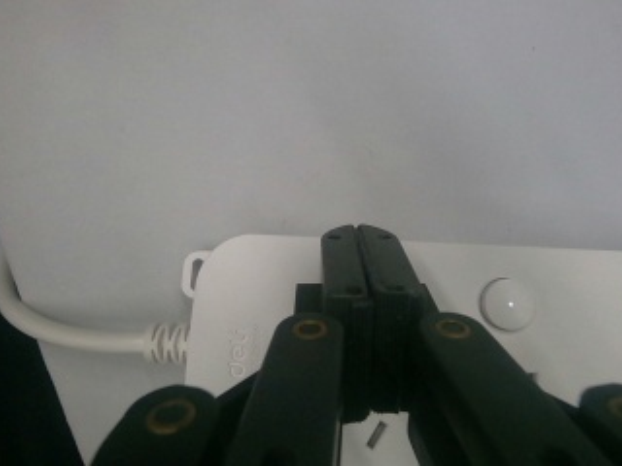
Width-wise, the round button near <506, 299> comes in at 0.6in.
